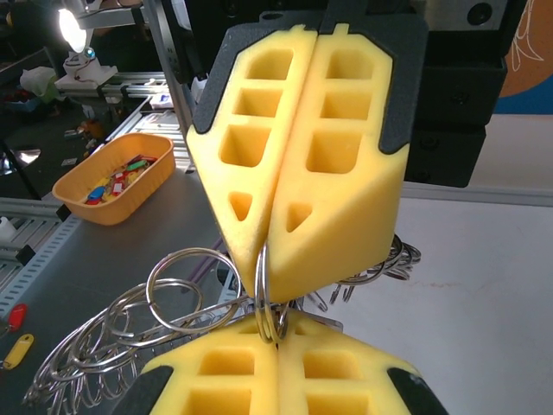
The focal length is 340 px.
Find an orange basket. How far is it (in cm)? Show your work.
Location: (73, 188)
Edge pixels: (73, 213), (170, 140)
Span in the image = √((170 − 73)² + (213 − 140)²) = 121 px
Actual span ≈ 24.8 cm
Distance from the camera = focal length × actual span / span in the image = 340 × 24.8 / 121 = 69.7 cm
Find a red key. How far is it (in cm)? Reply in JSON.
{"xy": [18, 313], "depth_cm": 52.8}
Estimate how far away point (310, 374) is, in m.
0.073
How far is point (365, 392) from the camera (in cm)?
5.8
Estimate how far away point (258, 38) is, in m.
0.089
